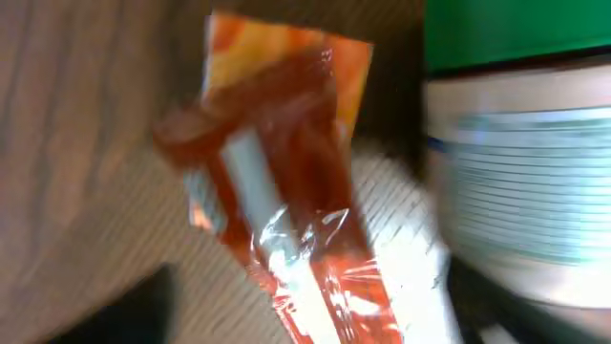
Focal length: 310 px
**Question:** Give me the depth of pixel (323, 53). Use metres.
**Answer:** 0.094 m

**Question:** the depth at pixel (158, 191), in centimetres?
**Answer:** 14.3 cm

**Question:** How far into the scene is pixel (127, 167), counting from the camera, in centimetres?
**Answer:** 14.1 cm

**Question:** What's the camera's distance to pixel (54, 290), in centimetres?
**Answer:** 16.0 cm

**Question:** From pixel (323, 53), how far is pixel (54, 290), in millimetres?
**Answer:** 180 mm

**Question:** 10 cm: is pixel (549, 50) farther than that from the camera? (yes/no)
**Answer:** no

